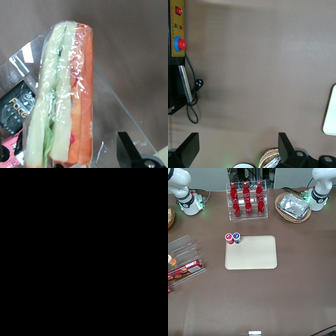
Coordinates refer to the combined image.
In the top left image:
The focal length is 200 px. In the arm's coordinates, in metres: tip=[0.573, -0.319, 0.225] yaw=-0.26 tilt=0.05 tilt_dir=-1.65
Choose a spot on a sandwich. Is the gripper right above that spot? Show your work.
Sandwich: pixel (60, 102)
Spot straight below the gripper: (60, 134)
Gap right in the image ≈ 0.000 m
Gap up in the image ≈ 0.024 m
Image right, in the arm's axes = (cos(yaw), sin(yaw)) = (cos(-0.26), sin(-0.26)) = (0.966, -0.257)
Image up, in the arm's axes = (-sin(yaw), cos(yaw)) = (0.257, 0.966)
Move = gap right × image right + gap up × image up = 0.000 × (0.966, -0.257) + 0.024 × (0.257, 0.966) = (0.006, 0.023) m
Target = tip + move = (0.573, -0.319) + (0.006, 0.023) = (0.579, -0.296) m
Distance to move = √(0.006² + 0.023²) = 0.024 m
Lined up (within 0.02 m)? 0.024 ≥ 0.02, so no
